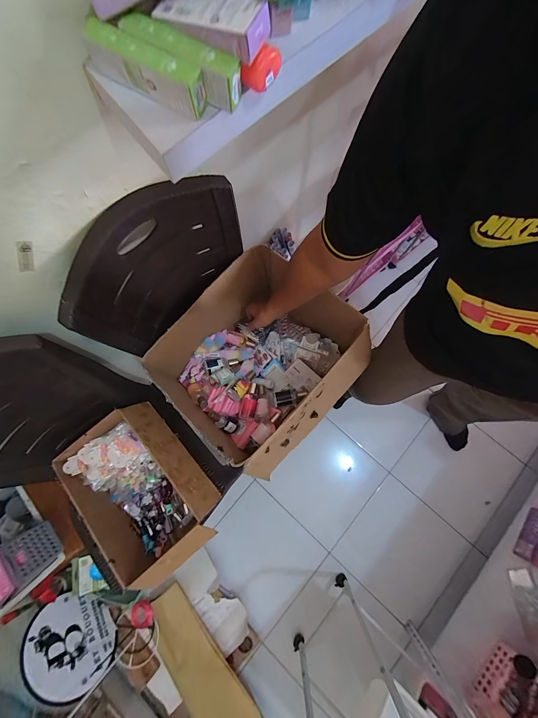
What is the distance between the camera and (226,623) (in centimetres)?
102.1

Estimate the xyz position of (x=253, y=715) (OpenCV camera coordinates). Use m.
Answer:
(-0.062, 1.267, 1.015)

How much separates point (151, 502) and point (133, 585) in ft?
0.601

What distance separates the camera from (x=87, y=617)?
0.955 meters

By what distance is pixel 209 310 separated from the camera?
68.8 centimetres

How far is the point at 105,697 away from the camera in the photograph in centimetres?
91.9

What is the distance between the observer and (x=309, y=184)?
84.7 centimetres

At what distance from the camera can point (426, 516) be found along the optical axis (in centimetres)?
119.7

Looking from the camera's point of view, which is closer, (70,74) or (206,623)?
(70,74)

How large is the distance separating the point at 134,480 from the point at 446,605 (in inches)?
45.74

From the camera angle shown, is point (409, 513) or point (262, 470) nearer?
point (262, 470)

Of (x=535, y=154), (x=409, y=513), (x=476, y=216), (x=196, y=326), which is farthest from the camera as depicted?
(x=409, y=513)

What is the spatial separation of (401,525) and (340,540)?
0.272 meters

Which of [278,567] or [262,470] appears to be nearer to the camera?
[262,470]

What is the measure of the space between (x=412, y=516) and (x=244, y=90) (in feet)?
4.806

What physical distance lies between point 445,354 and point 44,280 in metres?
0.749

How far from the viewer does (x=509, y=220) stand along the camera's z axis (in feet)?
0.657

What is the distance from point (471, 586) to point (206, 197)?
144.9 centimetres

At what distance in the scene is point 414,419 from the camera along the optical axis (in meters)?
1.257

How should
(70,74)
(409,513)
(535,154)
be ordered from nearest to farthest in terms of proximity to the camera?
(70,74)
(535,154)
(409,513)

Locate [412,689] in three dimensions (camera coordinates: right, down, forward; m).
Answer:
(0.434, 1.010, 0.889)

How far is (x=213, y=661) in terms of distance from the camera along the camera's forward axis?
40.07 inches

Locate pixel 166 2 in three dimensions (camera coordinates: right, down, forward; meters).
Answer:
(-0.102, -0.352, 0.261)
